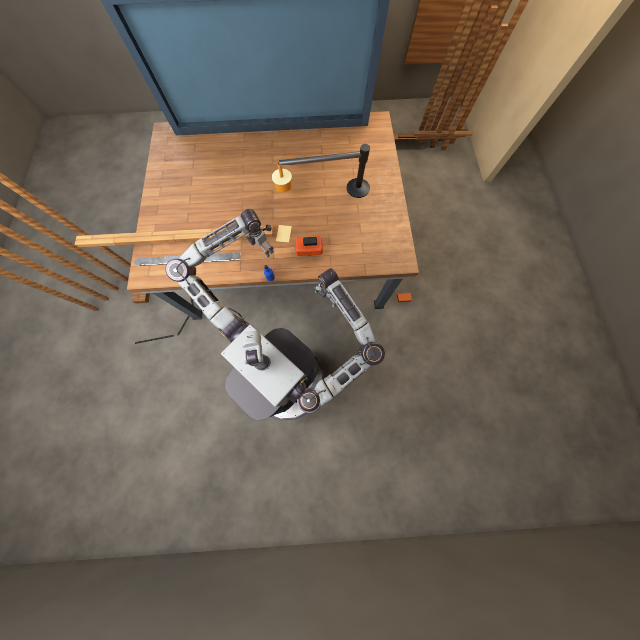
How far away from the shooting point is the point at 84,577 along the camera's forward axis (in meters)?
1.739

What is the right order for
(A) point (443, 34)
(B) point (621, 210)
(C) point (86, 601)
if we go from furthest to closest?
(A) point (443, 34) > (B) point (621, 210) > (C) point (86, 601)

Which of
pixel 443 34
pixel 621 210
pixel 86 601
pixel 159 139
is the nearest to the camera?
pixel 86 601

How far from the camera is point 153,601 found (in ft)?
4.874

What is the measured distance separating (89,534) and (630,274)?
4859 millimetres

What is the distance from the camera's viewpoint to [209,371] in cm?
233.7

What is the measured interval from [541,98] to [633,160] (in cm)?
91.6

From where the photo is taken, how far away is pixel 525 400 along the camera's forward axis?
225.4 centimetres

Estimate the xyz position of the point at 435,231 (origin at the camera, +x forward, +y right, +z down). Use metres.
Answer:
(2.737, 1.216, -0.932)

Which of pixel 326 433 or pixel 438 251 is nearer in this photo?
pixel 326 433

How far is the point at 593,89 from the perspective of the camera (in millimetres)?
2410

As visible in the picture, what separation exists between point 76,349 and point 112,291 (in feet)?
2.004

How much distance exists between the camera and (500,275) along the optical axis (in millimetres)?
2591

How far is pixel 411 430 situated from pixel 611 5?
313.6cm

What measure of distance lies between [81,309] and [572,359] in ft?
15.132

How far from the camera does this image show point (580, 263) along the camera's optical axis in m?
2.621

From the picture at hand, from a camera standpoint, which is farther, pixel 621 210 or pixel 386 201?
pixel 621 210

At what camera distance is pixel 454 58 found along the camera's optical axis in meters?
2.282

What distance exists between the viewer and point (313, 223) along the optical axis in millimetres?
1812

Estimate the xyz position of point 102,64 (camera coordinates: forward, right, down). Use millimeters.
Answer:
(2777, -2323, -2729)

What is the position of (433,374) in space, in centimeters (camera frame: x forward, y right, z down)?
(232.0, 101.3, 48.6)

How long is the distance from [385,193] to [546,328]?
78.85 inches

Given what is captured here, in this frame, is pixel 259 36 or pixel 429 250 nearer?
pixel 259 36
